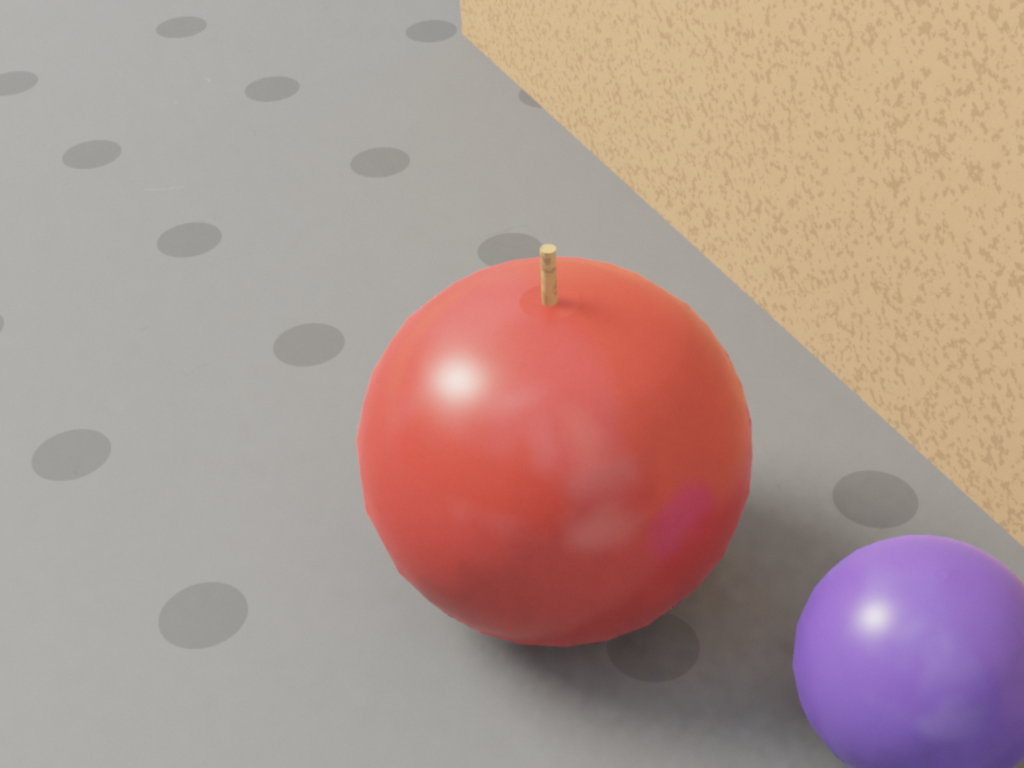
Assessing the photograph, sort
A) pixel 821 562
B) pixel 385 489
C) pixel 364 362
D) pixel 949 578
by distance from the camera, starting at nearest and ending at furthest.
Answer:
pixel 949 578, pixel 385 489, pixel 821 562, pixel 364 362

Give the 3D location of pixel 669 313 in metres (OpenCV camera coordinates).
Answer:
(0.026, -0.012, 0.234)

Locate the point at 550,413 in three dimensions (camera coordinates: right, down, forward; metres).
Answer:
(0.006, 0.004, 0.216)

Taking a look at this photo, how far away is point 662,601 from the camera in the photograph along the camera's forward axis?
0.232 m

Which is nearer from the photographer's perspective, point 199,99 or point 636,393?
point 636,393

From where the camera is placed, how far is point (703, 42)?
32.0 cm

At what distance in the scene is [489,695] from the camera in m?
0.247

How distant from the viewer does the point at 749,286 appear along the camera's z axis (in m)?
0.335

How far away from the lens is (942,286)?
268 mm

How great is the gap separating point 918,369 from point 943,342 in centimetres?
1.2

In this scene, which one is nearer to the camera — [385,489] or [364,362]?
[385,489]

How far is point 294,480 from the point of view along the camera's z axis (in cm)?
29.2

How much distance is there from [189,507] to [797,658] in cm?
12.9

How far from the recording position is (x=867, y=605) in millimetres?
211

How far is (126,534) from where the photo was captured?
0.282m

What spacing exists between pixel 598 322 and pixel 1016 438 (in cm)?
8.8

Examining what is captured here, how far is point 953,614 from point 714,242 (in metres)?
0.154
